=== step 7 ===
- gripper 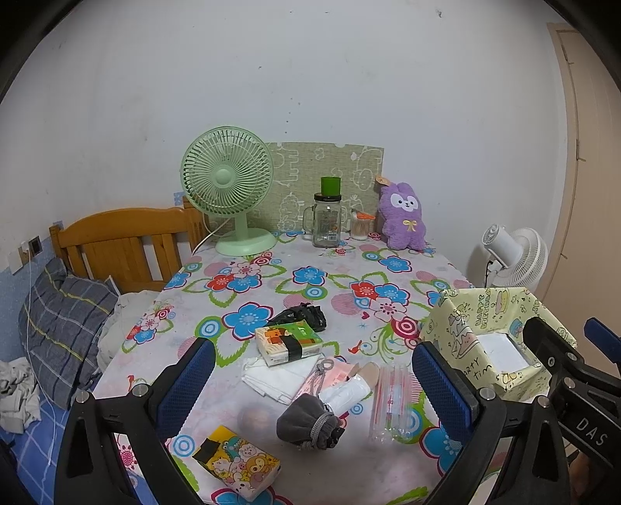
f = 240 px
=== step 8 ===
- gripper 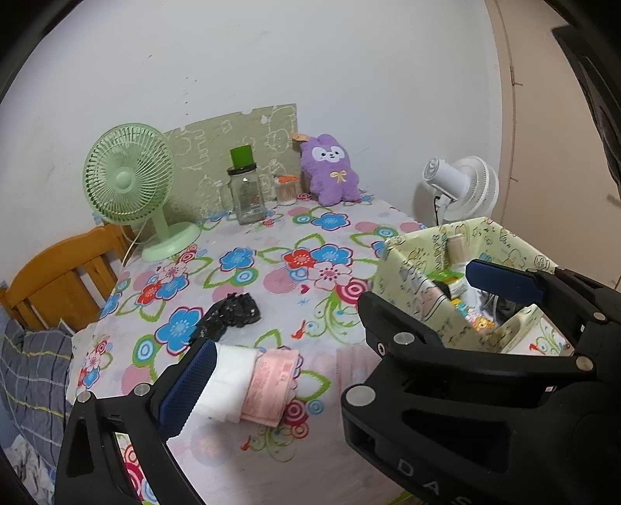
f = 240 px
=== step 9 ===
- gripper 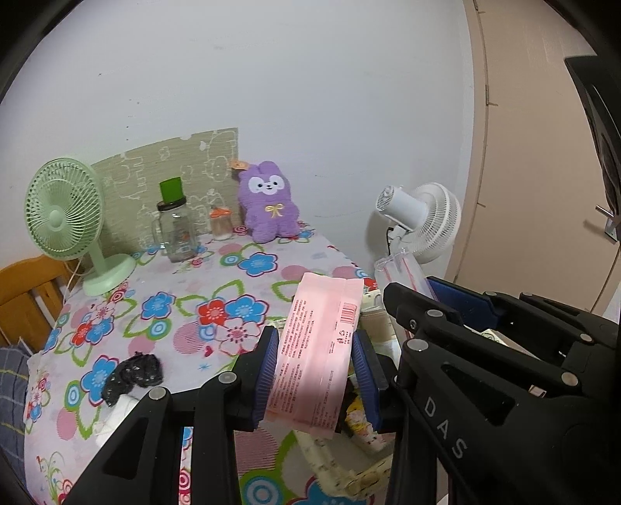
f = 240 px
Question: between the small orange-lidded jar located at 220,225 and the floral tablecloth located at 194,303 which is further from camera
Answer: Depth comparison of the small orange-lidded jar located at 220,225 and the floral tablecloth located at 194,303: the farther is the small orange-lidded jar.

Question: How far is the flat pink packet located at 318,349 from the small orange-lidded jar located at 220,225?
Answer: As the crow flies, the flat pink packet located at 318,349 to the small orange-lidded jar located at 220,225 is 52.4 cm.

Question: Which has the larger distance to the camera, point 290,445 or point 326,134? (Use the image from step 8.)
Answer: For point 290,445 versus point 326,134, the deeper object is point 326,134.

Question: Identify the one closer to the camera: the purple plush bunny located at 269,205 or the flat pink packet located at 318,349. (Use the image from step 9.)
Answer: When the purple plush bunny located at 269,205 and the flat pink packet located at 318,349 are compared by distance to the camera, the closer is the flat pink packet.

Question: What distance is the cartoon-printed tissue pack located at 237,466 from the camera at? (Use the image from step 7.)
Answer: The camera depth at the cartoon-printed tissue pack located at 237,466 is 15.3 cm.

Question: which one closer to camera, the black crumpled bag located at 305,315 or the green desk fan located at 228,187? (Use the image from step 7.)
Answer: When the black crumpled bag located at 305,315 and the green desk fan located at 228,187 are compared by distance to the camera, the closer is the black crumpled bag.

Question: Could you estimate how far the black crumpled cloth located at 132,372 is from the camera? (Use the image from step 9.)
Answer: Relative to the camera, the black crumpled cloth located at 132,372 sits at a depth of 21.1 cm.

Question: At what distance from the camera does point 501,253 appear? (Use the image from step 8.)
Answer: Measured from the camera, point 501,253 is 25.9 cm away.

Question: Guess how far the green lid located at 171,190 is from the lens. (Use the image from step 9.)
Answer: Along the camera's viewing axis, the green lid located at 171,190 is 42.1 cm out.

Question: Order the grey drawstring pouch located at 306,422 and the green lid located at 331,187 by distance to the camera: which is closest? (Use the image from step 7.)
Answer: Looking at the grey drawstring pouch located at 306,422 and the green lid located at 331,187, what sits nearer the lens is the grey drawstring pouch.

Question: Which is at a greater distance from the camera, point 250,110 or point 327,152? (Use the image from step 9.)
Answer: Of point 250,110 and point 327,152, the more distant from the viewpoint is point 327,152.

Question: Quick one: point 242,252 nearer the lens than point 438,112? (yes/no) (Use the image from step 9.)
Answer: yes

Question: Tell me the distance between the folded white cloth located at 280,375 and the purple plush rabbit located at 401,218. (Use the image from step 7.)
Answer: The estimated distance from the purple plush rabbit located at 401,218 to the folded white cloth located at 280,375 is 54.6 cm.

